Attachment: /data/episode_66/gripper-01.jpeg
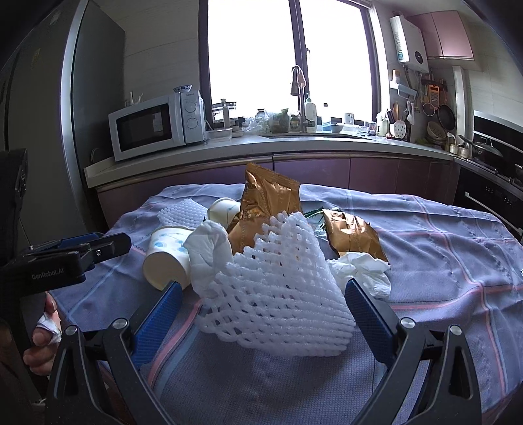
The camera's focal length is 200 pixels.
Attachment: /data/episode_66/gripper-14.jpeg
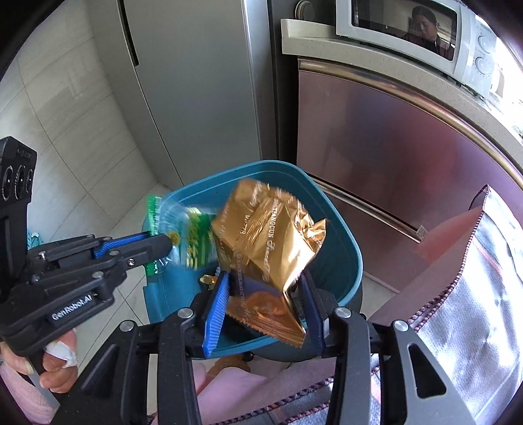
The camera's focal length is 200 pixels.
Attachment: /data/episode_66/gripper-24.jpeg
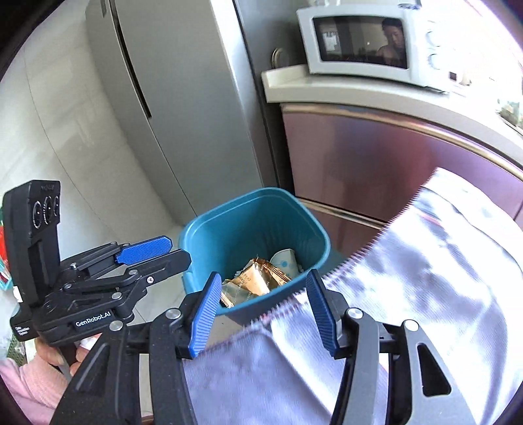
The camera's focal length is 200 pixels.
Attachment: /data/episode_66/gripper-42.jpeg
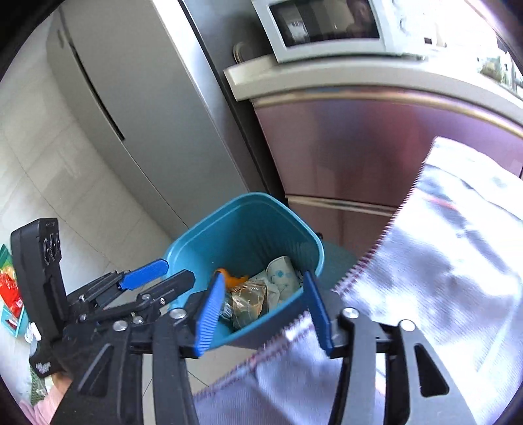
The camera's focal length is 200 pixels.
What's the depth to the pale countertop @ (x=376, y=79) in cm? 24.7 cm
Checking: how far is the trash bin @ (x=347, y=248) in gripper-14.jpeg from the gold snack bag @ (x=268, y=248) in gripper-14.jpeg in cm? 10.0 cm
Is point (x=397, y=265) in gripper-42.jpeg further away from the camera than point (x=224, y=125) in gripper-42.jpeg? no
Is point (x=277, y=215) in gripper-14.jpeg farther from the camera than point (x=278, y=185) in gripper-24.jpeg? no
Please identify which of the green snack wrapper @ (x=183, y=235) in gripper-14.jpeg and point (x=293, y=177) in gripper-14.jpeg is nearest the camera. the green snack wrapper @ (x=183, y=235) in gripper-14.jpeg
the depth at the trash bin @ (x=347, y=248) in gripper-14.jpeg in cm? 17.4 cm
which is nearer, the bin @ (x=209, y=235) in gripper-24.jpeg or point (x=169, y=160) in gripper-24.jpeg the bin @ (x=209, y=235) in gripper-24.jpeg
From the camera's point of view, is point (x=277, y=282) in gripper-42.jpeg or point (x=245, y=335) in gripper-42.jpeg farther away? point (x=277, y=282) in gripper-42.jpeg
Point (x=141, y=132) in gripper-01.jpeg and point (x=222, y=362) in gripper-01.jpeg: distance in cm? 92.6 cm
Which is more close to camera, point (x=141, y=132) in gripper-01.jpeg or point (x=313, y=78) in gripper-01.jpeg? point (x=141, y=132) in gripper-01.jpeg
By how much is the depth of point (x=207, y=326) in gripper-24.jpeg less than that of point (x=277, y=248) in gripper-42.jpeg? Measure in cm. 27.0 cm
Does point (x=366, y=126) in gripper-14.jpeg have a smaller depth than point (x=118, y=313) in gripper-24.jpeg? no
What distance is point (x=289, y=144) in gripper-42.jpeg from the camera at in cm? 47.5 cm
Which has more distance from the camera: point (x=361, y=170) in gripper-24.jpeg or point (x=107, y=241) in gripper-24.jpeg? point (x=107, y=241) in gripper-24.jpeg
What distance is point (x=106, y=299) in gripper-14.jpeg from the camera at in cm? 7.7 cm
